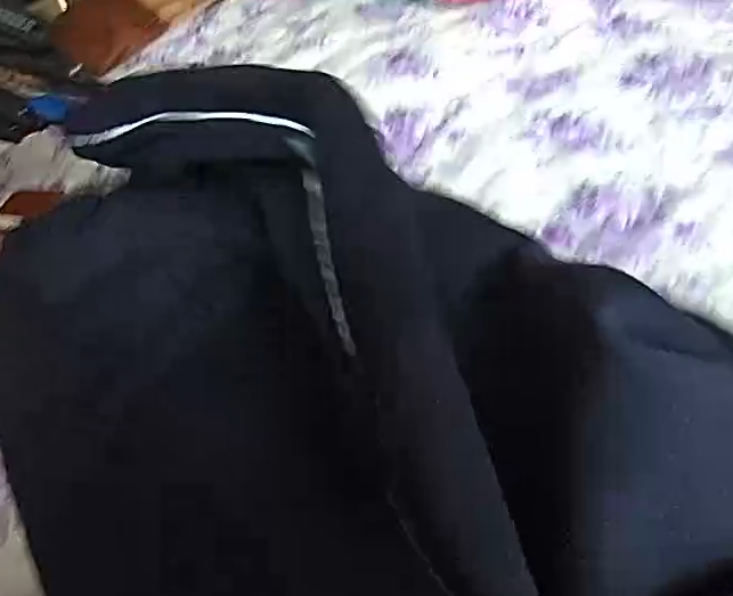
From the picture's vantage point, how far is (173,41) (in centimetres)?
74.4

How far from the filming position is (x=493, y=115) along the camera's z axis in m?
0.40

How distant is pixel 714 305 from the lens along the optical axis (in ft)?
0.78

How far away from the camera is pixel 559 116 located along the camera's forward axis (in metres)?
0.38

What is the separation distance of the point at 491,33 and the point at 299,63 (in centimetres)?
15.8

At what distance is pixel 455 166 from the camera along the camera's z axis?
0.37m

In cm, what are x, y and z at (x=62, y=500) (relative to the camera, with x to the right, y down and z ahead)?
(-12.7, 7.4, 26.0)

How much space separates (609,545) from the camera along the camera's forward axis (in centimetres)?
14.4

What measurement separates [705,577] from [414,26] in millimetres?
489

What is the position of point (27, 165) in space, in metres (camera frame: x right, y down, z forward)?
(-0.331, -0.144, 0.625)

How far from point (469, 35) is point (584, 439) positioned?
392 millimetres

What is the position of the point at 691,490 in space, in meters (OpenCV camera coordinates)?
(0.076, 0.044, 0.148)

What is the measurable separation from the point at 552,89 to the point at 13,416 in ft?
1.14

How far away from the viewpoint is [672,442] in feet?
0.52

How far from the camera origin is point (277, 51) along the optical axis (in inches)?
23.89

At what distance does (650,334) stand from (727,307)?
0.07 meters

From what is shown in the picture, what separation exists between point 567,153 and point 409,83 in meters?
0.14

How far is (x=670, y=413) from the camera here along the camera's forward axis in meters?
0.16
